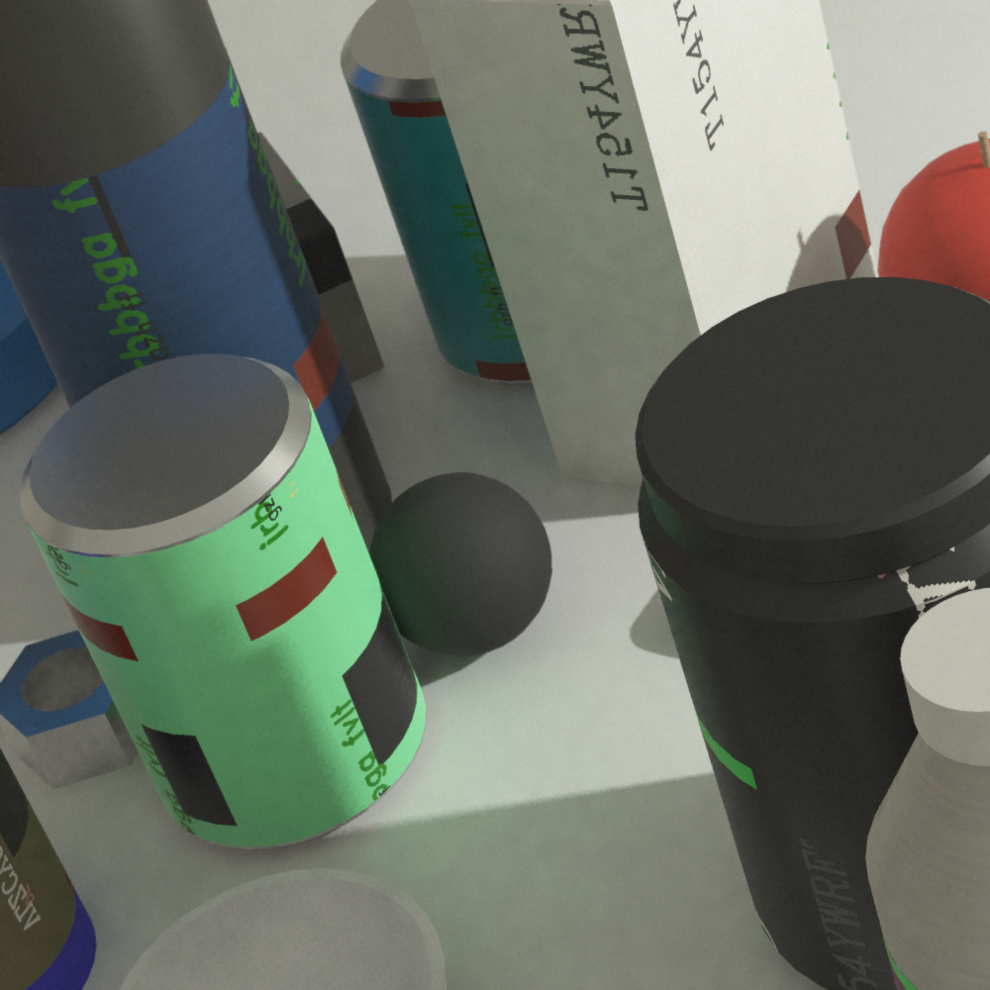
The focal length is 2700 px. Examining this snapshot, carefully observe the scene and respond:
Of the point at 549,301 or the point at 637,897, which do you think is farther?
the point at 549,301

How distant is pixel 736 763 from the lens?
569mm

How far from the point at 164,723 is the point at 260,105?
0.386m

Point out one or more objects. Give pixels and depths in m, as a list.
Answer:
- can [227,598]: 0.638 m

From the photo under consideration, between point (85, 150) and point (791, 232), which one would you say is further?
point (791, 232)

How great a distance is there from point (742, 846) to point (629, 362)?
0.581ft

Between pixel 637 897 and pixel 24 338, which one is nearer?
pixel 637 897

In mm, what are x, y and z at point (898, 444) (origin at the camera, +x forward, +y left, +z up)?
(524, -78, 10)

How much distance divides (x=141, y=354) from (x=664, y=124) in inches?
5.90

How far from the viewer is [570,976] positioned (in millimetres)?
635

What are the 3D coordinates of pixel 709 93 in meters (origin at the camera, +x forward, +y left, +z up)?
(0.702, -0.056, 0.104)

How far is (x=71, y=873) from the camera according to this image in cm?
70.7

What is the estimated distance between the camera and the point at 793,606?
523 mm

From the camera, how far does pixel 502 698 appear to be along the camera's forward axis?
28.14 inches

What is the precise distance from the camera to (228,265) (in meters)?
0.706

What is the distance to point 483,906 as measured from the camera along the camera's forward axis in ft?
2.162

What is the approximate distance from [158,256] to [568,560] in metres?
0.145

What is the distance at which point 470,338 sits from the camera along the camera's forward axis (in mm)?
810
